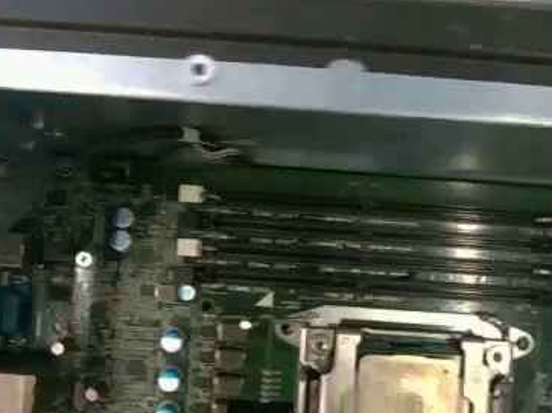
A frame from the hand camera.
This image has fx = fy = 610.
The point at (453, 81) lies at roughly 9.7 centimetres from the camera.
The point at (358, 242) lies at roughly 24.3 centimetres from the camera.
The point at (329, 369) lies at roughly 23.6 centimetres from the camera.
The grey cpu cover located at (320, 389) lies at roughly 23.5 centimetres from the camera.
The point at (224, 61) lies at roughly 9.3 centimetres from the camera.
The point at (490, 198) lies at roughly 24.8 centimetres from the camera.
